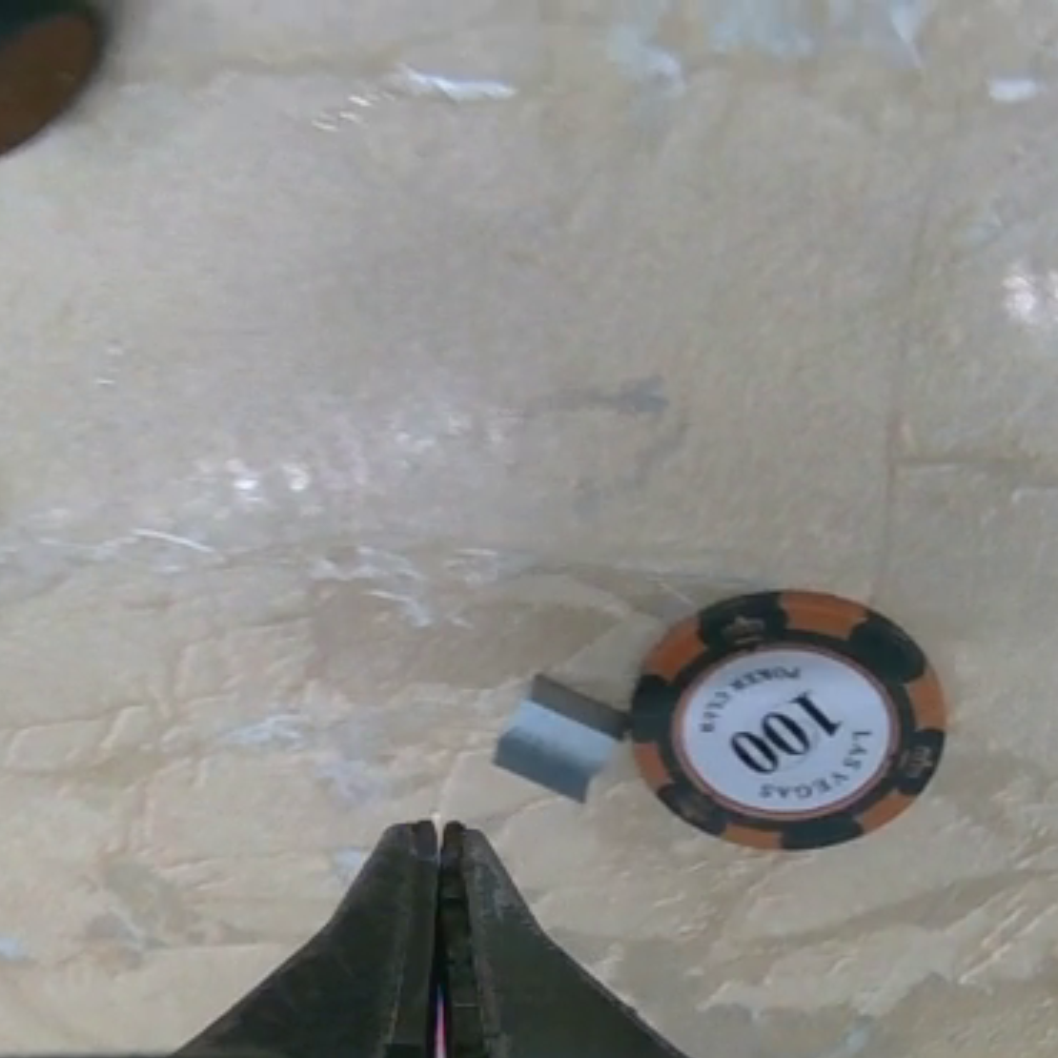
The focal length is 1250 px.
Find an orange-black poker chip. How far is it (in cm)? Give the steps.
Position in the image: (787, 701)
Edges: (633, 720), (945, 720)
Size in pixels = 945 − 633 = 312 px
Real size ≈ 3.9 cm
Depth = focal length × real size ÷ size in pixels = 1250 × 3.9 ÷ 312 = 15.6 cm
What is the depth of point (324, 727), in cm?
17.9
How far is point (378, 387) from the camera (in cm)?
14.7
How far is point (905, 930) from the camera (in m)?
0.179
